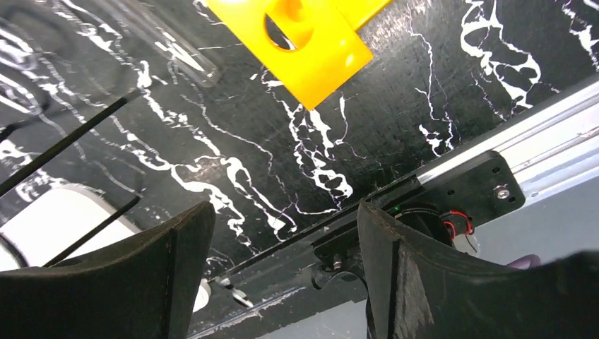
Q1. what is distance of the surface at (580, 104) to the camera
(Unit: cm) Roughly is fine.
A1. 23 cm

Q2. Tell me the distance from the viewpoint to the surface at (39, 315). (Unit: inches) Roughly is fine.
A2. 2 in

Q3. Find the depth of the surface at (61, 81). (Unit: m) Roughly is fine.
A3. 0.24 m

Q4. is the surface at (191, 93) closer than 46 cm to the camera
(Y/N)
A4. Y

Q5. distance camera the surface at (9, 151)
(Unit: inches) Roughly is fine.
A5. 11 in

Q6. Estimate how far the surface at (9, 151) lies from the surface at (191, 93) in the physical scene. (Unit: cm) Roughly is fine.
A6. 19 cm

